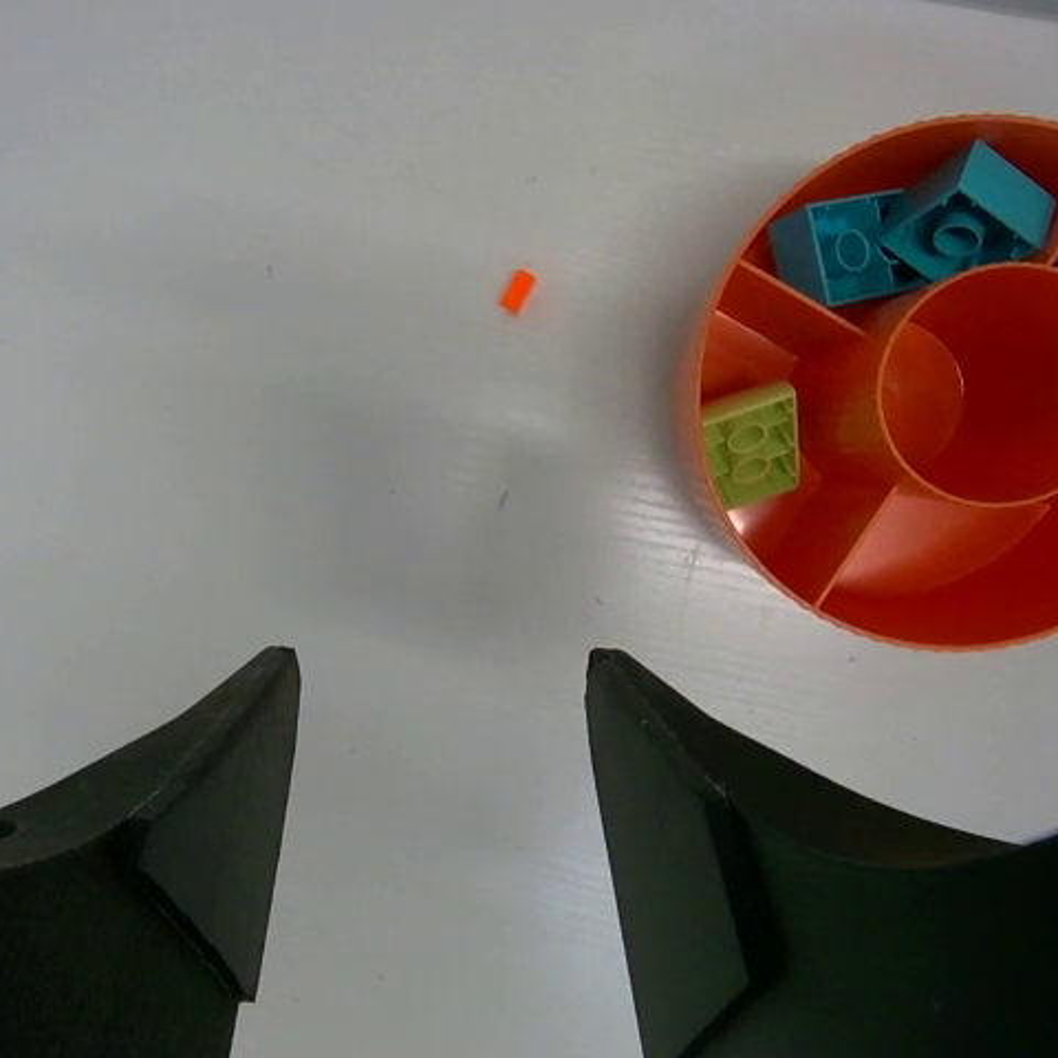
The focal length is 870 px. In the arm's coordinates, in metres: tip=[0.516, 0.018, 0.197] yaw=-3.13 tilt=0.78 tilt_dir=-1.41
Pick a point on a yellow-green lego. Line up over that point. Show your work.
Yellow-green lego: pixel (752, 428)
Where the gripper would land: (516, 547)
Error right in the image ≈ 0.078 m
Error up in the image ≈ 0.045 m
Image right, in the arm's axes = (cos(yaw), sin(yaw)) = (cos(-3.13), sin(-3.13)) = (-1.000, -0.012)
Image up, in the arm's axes = (-sin(yaw), cos(yaw)) = (0.012, -1.000)
Move = error right * image right + error up * image up = 0.078 * (-1.000, -0.012) + 0.045 * (0.012, -1.000) = (-0.077, -0.046) m
Target = tip + move = (0.516, 0.018) + (-0.077, -0.046) = (0.439, -0.028) m
Length of the move = sqrt((-0.077)^2 + (-0.046)^2) = 0.090 m
Lined up before the move (within 0.02 m)? 0.090 >= 0.02, so no
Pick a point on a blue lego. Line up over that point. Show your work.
Blue lego: pixel (977, 214)
Where the gripper would land: (516, 547)
Error right in the image ≈ 0.139 m
Error up in the image ≈ 0.106 m
Image right, in the arm's axes = (cos(yaw), sin(yaw)) = (cos(-3.13), sin(-3.13)) = (-1.000, -0.012)
Image up, in the arm's axes = (-sin(yaw), cos(yaw)) = (0.012, -1.000)
Move = error right * image right + error up * image up = 0.139 * (-1.000, -0.012) + 0.106 * (0.012, -1.000) = (-0.138, -0.108) m
Target = tip + move = (0.516, 0.018) + (-0.138, -0.108) = (0.378, -0.090) m
Length of the move = sqrt((-0.138)^2 + (-0.108)^2) = 0.175 m
Lined up before the move (within 0.02 m)? 0.175 >= 0.02, so no
